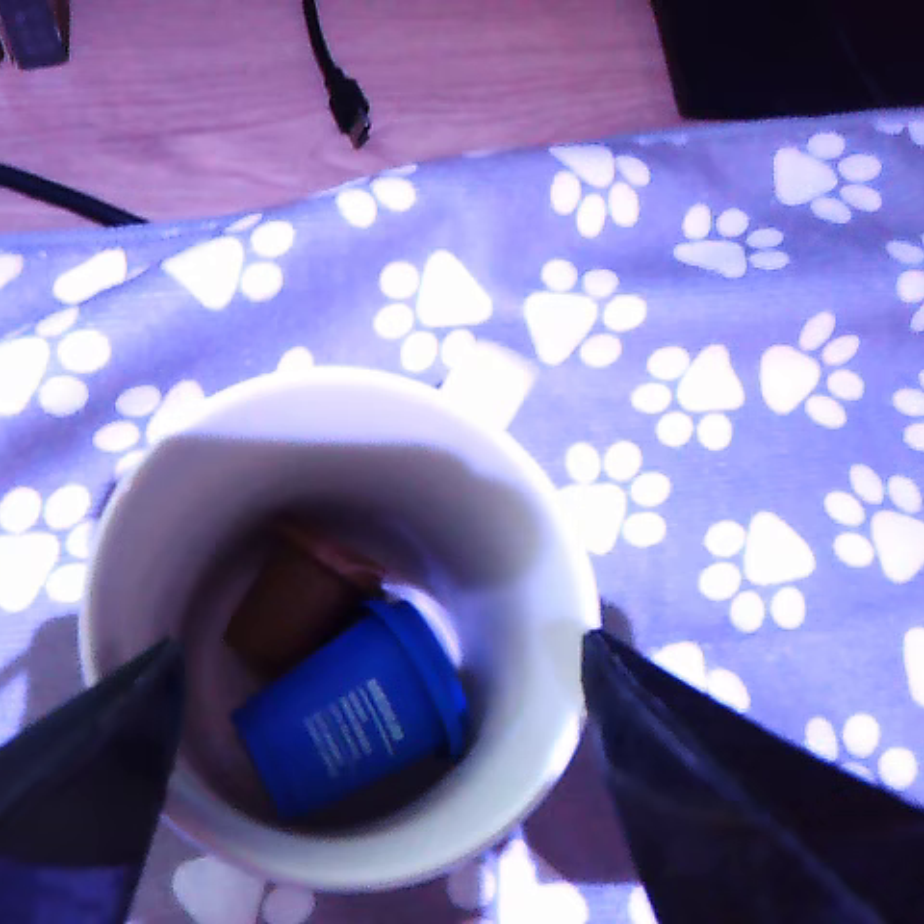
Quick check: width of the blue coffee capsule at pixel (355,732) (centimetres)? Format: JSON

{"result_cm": 3}

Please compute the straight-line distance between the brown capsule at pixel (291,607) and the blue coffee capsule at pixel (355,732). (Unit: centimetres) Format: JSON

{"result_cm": 3}

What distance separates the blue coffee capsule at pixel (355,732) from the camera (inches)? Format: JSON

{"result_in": 7}

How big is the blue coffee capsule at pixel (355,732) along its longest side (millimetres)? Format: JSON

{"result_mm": 43}

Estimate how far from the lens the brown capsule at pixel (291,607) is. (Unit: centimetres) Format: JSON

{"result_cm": 19}

